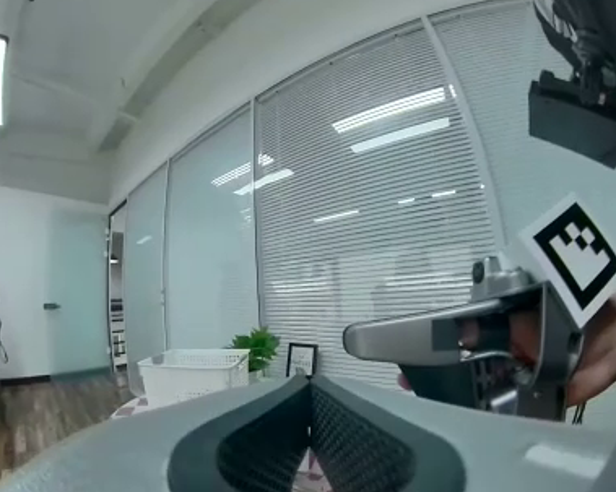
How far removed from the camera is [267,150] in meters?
1.405

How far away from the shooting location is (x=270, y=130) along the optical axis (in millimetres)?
1413

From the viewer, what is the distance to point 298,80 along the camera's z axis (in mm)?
1354

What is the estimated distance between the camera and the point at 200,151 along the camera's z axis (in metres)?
1.827

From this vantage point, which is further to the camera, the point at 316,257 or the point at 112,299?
the point at 112,299

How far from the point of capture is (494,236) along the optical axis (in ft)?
2.485

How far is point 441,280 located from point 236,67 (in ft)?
6.878

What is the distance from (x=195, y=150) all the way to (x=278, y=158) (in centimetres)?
97.7

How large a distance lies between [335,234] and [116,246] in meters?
3.816

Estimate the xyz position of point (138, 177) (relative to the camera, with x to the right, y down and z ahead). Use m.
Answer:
(-1.956, -0.808, 2.494)

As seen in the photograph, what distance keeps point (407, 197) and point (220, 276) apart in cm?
117.2

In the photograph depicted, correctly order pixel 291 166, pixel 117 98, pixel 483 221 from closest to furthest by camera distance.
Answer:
pixel 483 221, pixel 291 166, pixel 117 98

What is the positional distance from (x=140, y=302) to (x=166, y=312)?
615 mm

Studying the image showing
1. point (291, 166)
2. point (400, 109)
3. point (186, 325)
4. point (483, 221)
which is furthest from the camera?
point (186, 325)

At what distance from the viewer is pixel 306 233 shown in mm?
1186

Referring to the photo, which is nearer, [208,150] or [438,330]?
[438,330]

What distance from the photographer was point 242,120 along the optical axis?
5.160ft

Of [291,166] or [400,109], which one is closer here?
[400,109]

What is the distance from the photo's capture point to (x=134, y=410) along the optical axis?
28.96 inches

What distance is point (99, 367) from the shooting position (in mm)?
2733

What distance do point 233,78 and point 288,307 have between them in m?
1.785

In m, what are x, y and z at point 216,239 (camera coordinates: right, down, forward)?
(-0.594, -0.045, 1.551)

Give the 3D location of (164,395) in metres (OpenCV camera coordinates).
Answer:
(-0.490, 0.503, 0.683)
